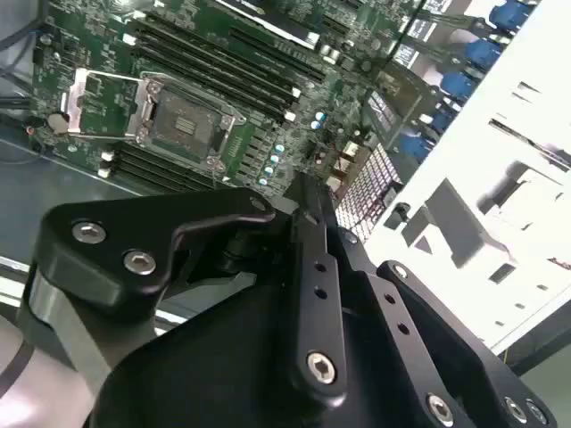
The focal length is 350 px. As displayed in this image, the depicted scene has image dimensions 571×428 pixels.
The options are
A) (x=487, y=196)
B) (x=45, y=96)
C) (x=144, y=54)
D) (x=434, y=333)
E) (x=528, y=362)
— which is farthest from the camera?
(x=528, y=362)

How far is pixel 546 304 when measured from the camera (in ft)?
1.567

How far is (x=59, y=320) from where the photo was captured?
7.0 centimetres

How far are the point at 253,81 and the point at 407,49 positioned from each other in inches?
5.36

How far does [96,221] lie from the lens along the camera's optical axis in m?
0.075

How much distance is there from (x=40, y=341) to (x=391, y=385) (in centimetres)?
7.7

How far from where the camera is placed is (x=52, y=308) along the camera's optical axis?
0.071m

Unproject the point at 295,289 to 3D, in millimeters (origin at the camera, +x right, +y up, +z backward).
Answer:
(3, -17, -79)

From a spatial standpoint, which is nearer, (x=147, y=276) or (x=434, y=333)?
(x=147, y=276)

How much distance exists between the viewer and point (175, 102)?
331mm

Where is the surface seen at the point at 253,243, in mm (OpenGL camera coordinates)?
(-9, -10, -108)

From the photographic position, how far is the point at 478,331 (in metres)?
0.512

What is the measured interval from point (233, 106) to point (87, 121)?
5.80 inches

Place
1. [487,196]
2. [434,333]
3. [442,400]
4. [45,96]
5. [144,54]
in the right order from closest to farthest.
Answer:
[442,400] < [434,333] < [144,54] < [45,96] < [487,196]

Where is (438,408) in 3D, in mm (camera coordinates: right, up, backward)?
(28, -36, -64)

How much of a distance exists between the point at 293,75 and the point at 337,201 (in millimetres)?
125

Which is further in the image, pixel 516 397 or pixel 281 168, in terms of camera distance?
pixel 281 168

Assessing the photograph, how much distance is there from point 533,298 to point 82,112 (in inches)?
23.25

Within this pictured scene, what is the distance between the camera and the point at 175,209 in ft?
0.299

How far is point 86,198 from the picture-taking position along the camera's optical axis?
0.352m

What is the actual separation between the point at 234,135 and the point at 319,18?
130 millimetres

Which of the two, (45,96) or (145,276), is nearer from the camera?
(145,276)

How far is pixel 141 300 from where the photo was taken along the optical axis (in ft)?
0.217
